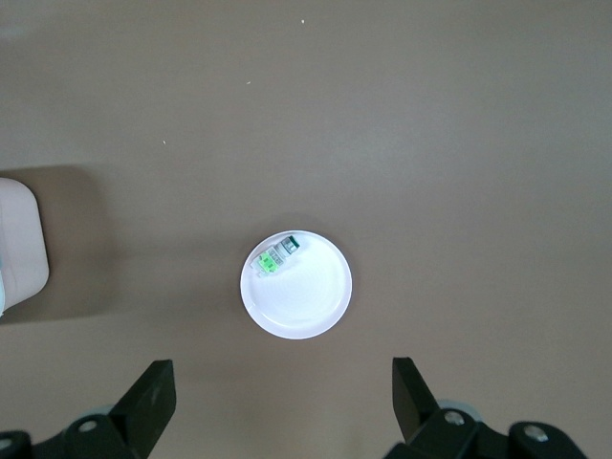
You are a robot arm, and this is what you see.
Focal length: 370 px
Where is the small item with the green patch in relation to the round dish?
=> The small item is on the round dish, near its upper left edge.
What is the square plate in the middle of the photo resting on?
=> The plate is round, not square, and it rests on a plain grey-brown surface.
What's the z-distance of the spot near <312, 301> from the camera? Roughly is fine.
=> 63 centimeters
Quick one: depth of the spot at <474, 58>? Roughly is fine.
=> 59 centimeters
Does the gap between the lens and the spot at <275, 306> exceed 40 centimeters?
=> yes
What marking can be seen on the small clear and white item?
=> It has a bright green patch with darker marks on it.
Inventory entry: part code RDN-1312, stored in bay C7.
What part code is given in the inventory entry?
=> RDN-1312
